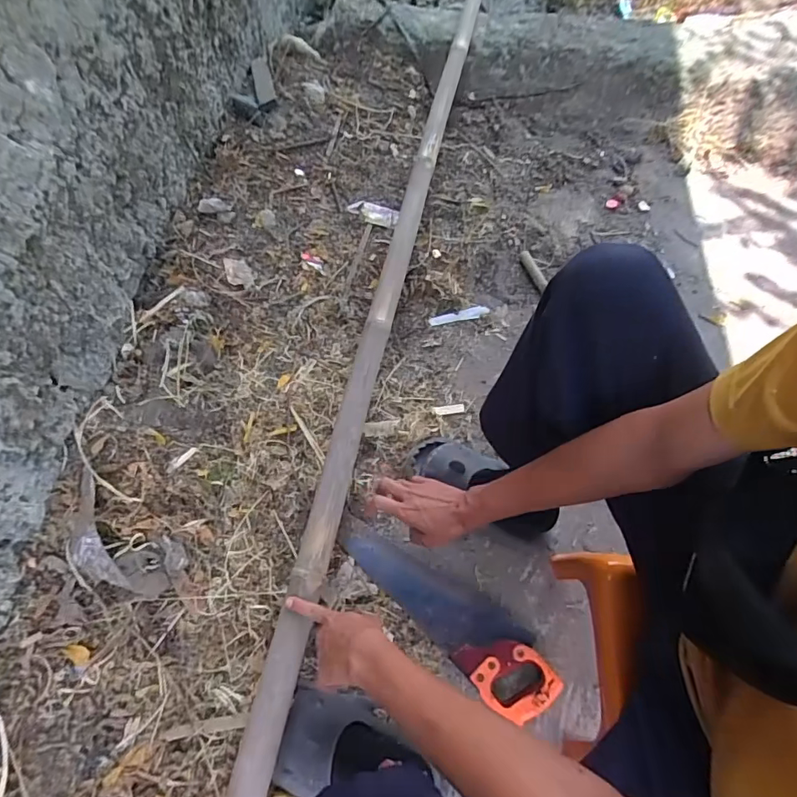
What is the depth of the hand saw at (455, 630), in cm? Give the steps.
Edge pixels: (363, 525), (540, 715)
Actual span ≈ 44.4 cm
Apparent span = √((540 − 363)² + (715 − 525)²) = 260 px
Focal length ≈ 490 px
Depth = focal length × actual span / apparent span = 490 × 44.4 / 260 = 83.7 cm
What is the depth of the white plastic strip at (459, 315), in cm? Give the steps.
Edge pixels: (428, 323), (489, 309)
Actual span ≈ 14.6 cm
Apparent span = √((489 − 428)² + (323 − 309)²) = 63 px
Depth = focal length × actual span / apparent span = 490 × 14.6 / 63 = 113.6 cm
